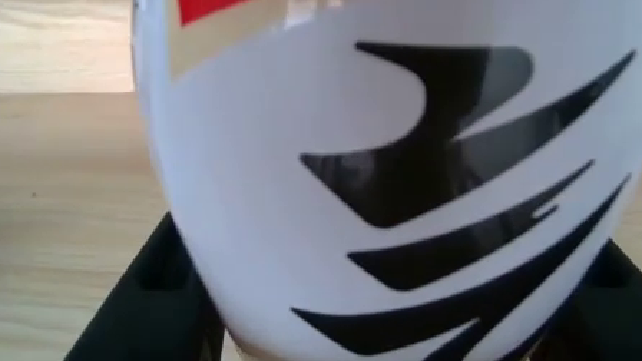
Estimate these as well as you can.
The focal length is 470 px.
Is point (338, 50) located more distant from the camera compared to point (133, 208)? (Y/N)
N.
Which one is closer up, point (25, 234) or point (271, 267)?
Point (271, 267).
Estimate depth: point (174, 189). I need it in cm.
Approximately 6.8 centimeters.
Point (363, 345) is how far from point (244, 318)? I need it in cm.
Approximately 2.0 centimeters.
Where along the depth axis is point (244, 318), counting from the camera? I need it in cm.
Approximately 7.6 centimeters.
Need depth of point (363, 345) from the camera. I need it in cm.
Approximately 7.0 centimeters.
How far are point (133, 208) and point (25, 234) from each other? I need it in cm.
Approximately 6.9 centimeters.
